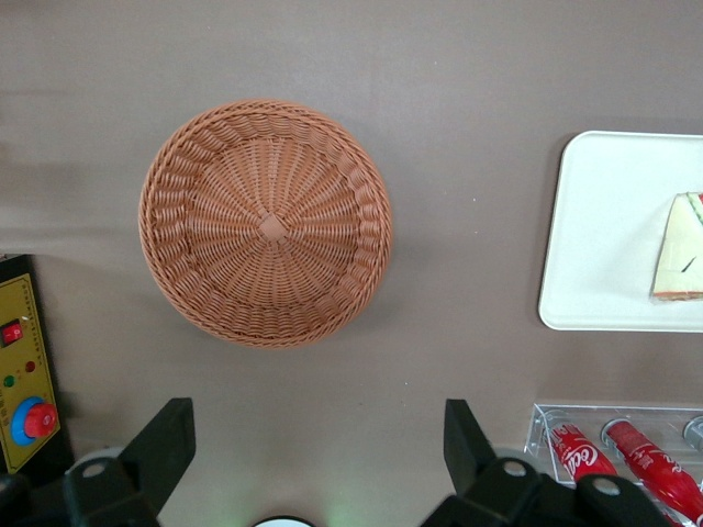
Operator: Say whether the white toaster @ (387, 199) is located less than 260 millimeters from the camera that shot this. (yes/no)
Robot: There isn't a white toaster in this view.
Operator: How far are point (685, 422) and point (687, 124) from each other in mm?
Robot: ~443 millimeters
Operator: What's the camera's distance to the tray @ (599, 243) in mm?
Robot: ~569 millimeters
